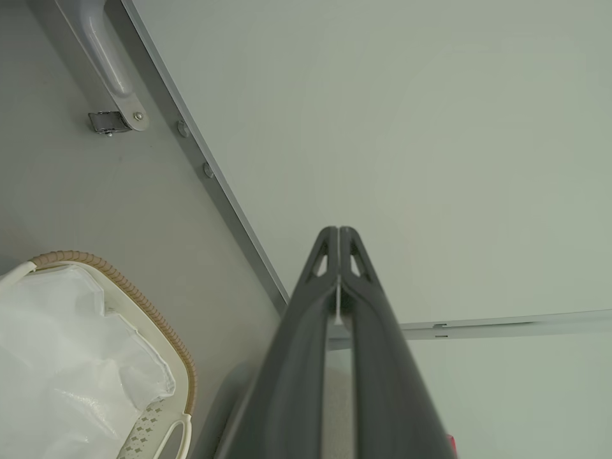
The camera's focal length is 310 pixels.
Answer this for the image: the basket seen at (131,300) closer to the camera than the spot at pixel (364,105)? Yes
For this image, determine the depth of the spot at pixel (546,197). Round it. 55 cm
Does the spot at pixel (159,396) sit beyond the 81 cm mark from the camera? No
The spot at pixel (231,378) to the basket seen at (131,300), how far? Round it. 46 cm
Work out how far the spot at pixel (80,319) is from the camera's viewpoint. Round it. 41 cm
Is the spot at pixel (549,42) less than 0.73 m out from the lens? Yes
